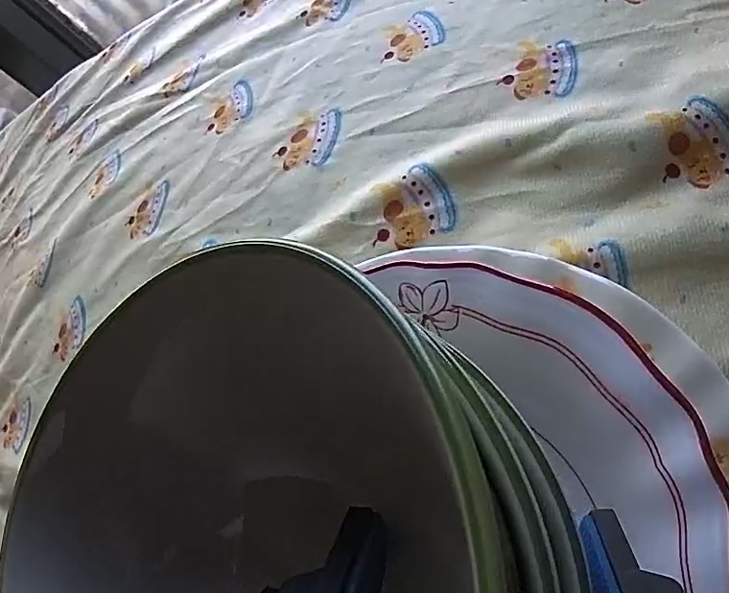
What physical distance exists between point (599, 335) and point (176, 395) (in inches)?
3.93

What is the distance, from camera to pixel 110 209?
367 mm

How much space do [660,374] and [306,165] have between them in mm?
206

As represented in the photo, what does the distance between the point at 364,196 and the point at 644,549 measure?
0.184 metres

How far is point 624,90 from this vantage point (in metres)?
0.217

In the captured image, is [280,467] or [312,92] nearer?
[280,467]

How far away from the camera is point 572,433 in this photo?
13.9cm

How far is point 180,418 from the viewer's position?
0.129 meters

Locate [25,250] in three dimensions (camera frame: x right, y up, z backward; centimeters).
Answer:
(-27.5, 4.5, -42.0)

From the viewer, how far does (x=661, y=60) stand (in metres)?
0.216

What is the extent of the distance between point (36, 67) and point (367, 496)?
806 millimetres

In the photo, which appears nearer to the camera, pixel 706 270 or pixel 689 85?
pixel 706 270

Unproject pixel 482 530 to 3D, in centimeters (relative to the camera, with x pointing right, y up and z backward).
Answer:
(1.4, -2.8, -6.7)

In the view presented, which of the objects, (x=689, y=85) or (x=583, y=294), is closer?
(x=583, y=294)

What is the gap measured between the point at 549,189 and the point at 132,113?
0.328 meters

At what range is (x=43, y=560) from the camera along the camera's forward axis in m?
0.118

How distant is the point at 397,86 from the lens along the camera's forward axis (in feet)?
0.920

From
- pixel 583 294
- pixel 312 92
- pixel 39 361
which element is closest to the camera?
pixel 583 294

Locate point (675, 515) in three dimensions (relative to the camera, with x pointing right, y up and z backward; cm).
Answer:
(7.0, -4.9, -11.3)

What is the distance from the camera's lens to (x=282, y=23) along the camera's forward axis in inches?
13.99

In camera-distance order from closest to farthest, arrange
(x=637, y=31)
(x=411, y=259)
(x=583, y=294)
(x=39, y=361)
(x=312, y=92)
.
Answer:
1. (x=583, y=294)
2. (x=411, y=259)
3. (x=637, y=31)
4. (x=312, y=92)
5. (x=39, y=361)

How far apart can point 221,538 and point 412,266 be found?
0.089 m

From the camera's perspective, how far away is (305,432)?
12.2 centimetres
